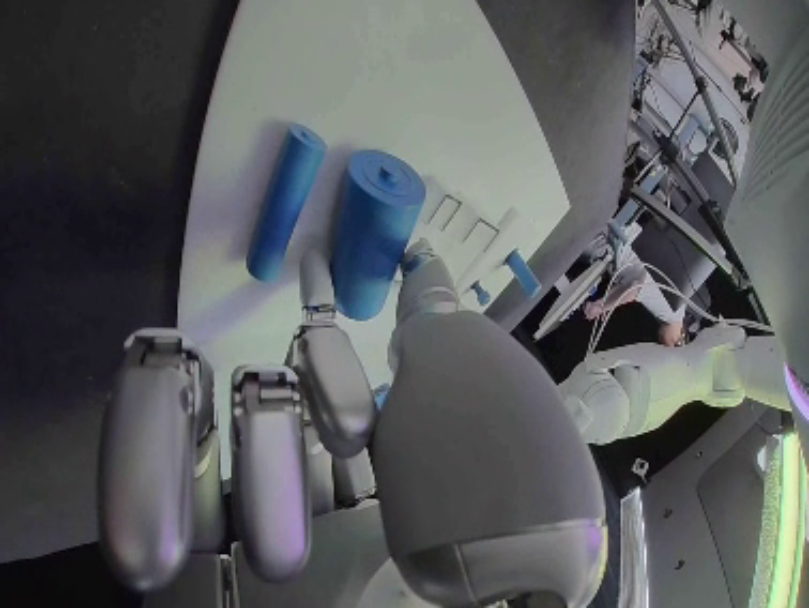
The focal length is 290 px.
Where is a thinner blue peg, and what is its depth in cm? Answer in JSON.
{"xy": [283, 200], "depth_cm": 9.1}
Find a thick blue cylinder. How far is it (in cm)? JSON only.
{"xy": [375, 230], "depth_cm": 10.2}
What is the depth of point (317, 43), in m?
0.073
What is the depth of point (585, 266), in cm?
149.9
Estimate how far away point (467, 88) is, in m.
0.114
